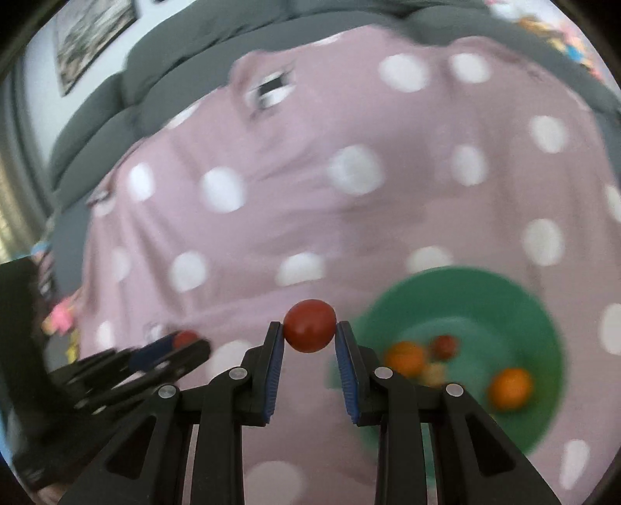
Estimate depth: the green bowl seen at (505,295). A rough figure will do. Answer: approx. 19 cm
